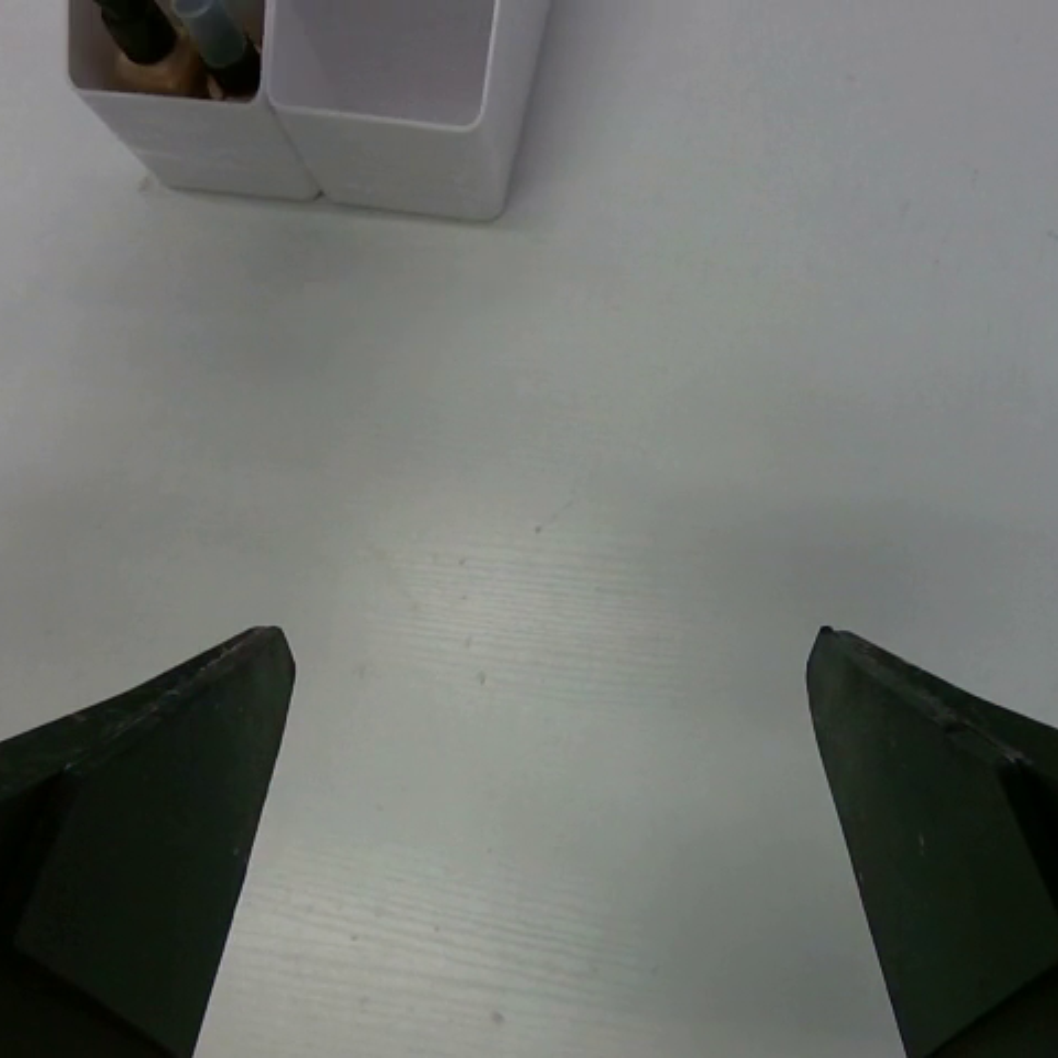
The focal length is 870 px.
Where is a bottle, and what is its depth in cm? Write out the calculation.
Position in the image: (157, 65)
Endpoints: (117, 56), (185, 38)
Apparent size = sqrt((185 - 117)**2 + (56 - 38)**2) = 70 px
Actual size ~ 3.0 cm
Distance from the camera = focal length * actual size / apparent size = 870 * 3.0 / 70 = 37.3 cm
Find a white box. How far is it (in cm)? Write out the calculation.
Position in the image: (397, 93)
Endpoints: (276, 110), (523, 110)
Apparent size = 523 - 276 = 247 px
Actual size ~ 10.9 cm
Distance from the camera = focal length * actual size / apparent size = 870 * 10.9 / 247 = 38.4 cm
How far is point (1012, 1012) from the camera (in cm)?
8.3
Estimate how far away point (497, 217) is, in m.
0.413
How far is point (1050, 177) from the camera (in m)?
0.390
